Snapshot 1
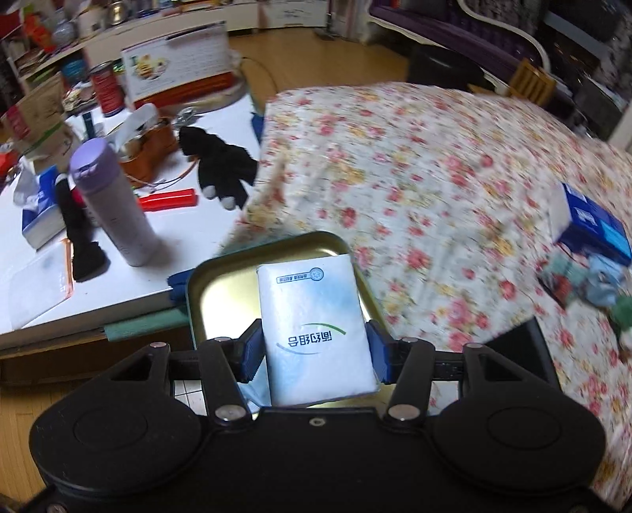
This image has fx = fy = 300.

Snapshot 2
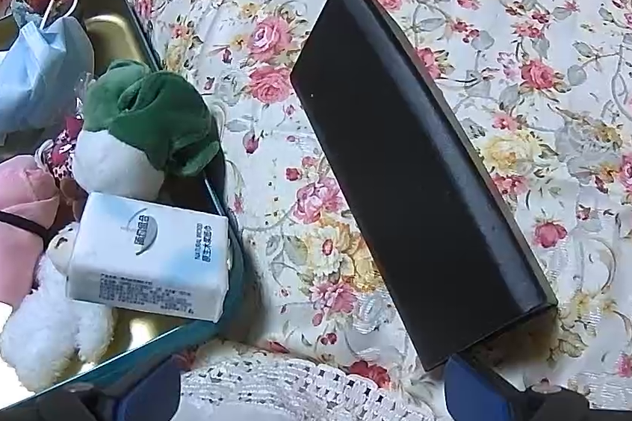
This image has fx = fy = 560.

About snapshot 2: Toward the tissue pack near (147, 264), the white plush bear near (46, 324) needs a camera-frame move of 2.8 inches right, 1.4 inches up and 1.4 inches back.
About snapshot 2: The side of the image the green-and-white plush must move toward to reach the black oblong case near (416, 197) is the right.
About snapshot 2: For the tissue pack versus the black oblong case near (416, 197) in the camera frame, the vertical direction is down.
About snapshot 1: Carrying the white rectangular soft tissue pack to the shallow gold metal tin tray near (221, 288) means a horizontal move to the left in the frame.
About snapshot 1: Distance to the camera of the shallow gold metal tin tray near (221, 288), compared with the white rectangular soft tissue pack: farther.
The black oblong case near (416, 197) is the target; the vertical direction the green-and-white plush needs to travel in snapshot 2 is down.
